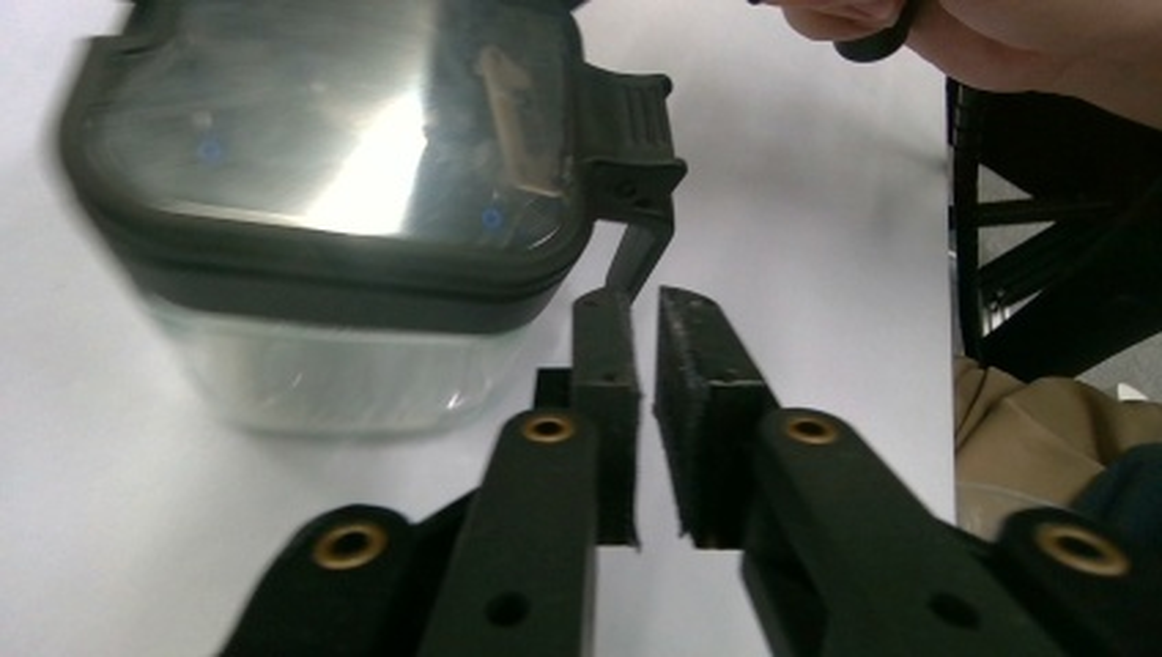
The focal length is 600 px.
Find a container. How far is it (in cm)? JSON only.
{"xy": [313, 239], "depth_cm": 8.0}
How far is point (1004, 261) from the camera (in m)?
1.40
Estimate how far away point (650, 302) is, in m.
0.20
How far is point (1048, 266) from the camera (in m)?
1.32
